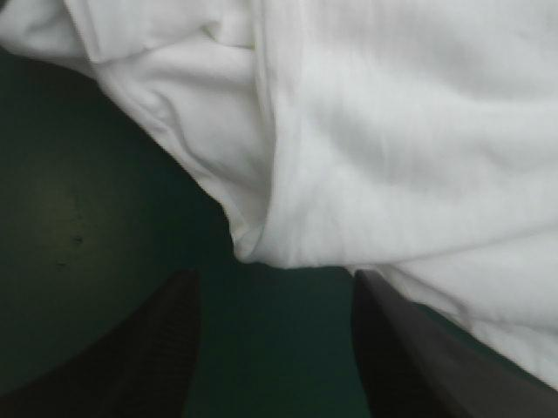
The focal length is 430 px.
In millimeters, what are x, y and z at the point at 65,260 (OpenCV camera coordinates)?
(-90, 32, 188)

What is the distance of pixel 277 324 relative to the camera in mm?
200

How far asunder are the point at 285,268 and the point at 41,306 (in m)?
0.109

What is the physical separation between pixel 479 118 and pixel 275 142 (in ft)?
0.275

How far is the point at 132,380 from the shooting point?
69 millimetres

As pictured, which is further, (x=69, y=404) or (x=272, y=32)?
(x=272, y=32)

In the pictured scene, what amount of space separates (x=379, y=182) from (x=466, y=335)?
0.298ft

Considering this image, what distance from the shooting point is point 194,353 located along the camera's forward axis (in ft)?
0.371

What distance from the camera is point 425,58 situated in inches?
6.84

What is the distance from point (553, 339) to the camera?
0.689 feet

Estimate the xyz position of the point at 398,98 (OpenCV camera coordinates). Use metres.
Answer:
(0.050, -0.036, 0.174)

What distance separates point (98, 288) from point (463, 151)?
166 millimetres

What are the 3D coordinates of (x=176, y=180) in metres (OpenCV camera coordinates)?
(-0.042, -0.003, 0.183)

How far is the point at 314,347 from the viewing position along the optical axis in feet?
0.670

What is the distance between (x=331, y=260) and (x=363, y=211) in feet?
0.079

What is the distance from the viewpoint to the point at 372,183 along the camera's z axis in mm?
178

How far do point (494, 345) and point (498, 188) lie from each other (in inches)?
3.19

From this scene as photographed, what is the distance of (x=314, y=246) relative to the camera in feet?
0.579

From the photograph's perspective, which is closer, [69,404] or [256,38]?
[69,404]

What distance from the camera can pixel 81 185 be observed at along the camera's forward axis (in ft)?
0.595

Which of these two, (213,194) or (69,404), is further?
(213,194)
